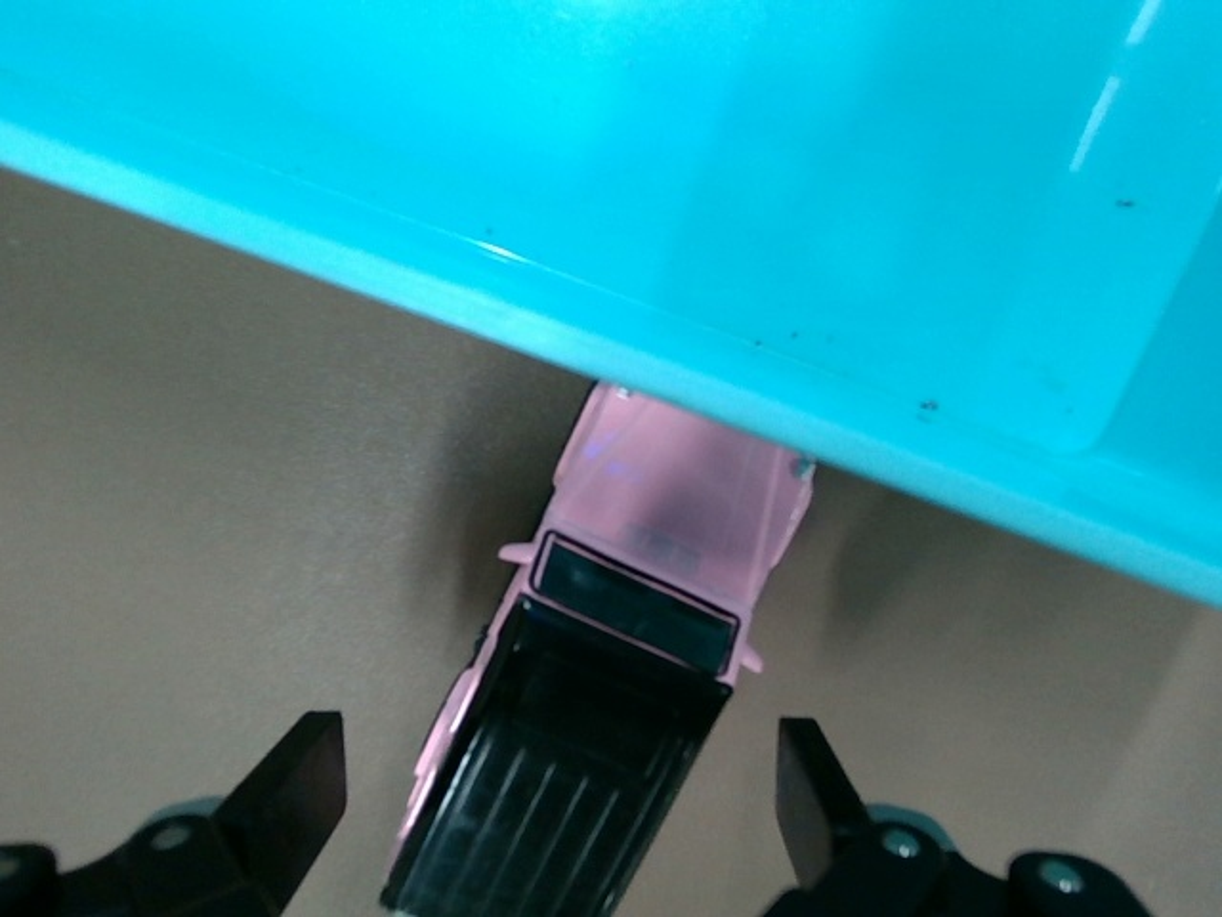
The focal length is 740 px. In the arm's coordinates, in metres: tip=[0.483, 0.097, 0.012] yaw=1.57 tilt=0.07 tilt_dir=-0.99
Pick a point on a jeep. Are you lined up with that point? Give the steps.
Jeep: pixel (611, 709)
Spot straight below the gripper: (566, 730)
Error right in the picture: about 0.012 m
Error up in the picture: about 0.018 m
Picture right, in the arm's axes = (cos(yaw), sin(yaw)) = (cos(1.57), sin(1.57)) = (0.001, 1.000)
Picture up, in the arm's axes = (-sin(yaw), cos(yaw)) = (-1.000, 0.001)
Move = error right * picture right + error up * picture up = 0.012 * (0.001, 1.000) + 0.018 * (-1.000, 0.001) = (-0.018, 0.012) m
Target = tip + move = (0.483, 0.097) + (-0.018, 0.012) = (0.465, 0.109) m
Length of the move = sqrt((-0.018)^2 + 0.012^2) = 0.022 m
Lined up (within 0.02 m)? 0.022 >= 0.02, so no
